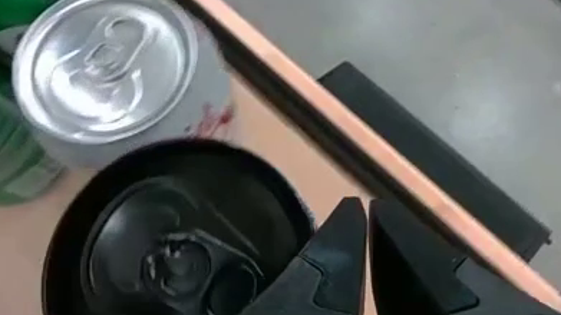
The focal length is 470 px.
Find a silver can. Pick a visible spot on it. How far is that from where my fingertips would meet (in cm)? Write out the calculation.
Where the fingertips would meet: at (375, 224), depth: about 10.9 cm
Silver can: at (121, 73), depth: about 14.1 cm
Forward = object depth - fingertip depth = 14.1 - 10.9 = 3.2 cm
Right of the fingertips: about -7.4 cm
Down from the fingertips: about -4.0 cm
Distance = sqrt(forward^2 + right^2 + down^2) = sqrt(3.2^2 + (-7.4)^2 + (-4.0)^2) = 9.0 cm
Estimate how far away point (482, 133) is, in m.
1.32
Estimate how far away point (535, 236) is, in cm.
73.5
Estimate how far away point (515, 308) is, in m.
0.06
